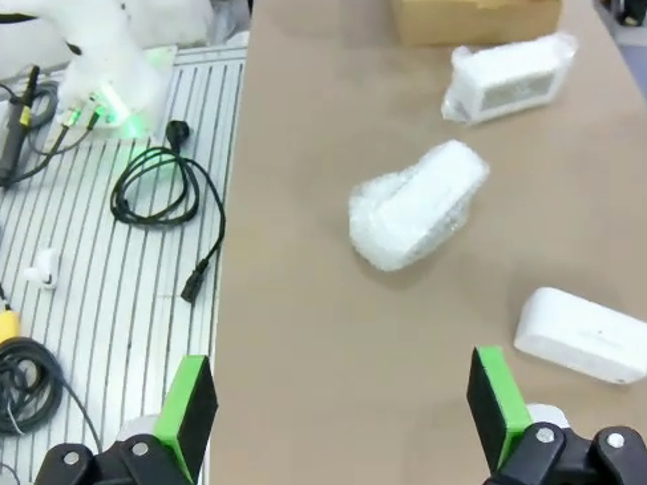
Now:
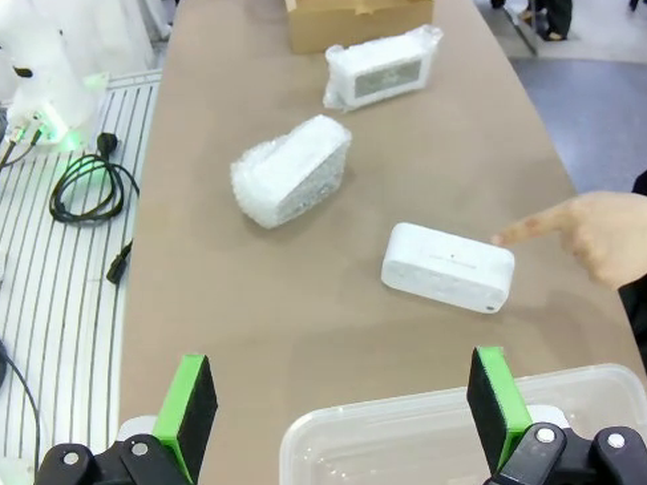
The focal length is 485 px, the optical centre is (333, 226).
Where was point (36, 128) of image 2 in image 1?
[93, 110]
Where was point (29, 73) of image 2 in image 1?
[84, 50]
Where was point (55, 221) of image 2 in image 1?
[117, 221]
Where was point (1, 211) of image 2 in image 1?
[53, 203]
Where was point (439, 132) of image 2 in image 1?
[568, 159]
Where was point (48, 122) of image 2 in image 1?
[106, 104]
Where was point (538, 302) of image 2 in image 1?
out of view
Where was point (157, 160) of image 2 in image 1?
[246, 170]
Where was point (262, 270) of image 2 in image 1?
[377, 321]
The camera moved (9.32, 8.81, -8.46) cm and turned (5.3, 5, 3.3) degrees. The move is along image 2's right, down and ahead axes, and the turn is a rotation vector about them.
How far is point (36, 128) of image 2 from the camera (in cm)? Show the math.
In image 1: (93, 110)
Lens distortion: too large to triangulate
Depth ≈ 82.8 cm
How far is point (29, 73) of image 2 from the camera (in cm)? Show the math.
In image 1: (84, 50)
Lens distortion: too large to triangulate
Depth ≈ 76.1 cm
